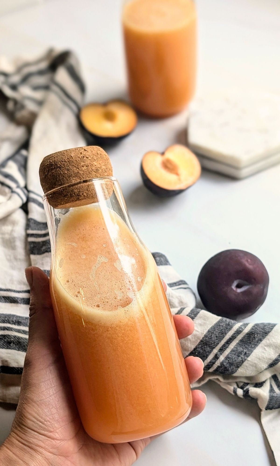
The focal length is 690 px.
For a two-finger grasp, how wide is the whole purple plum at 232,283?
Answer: 5.2 centimeters
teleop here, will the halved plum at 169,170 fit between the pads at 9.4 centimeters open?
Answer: Yes
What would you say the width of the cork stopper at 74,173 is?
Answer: 4.4 centimeters
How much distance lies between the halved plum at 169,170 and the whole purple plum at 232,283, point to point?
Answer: 14.5 centimeters
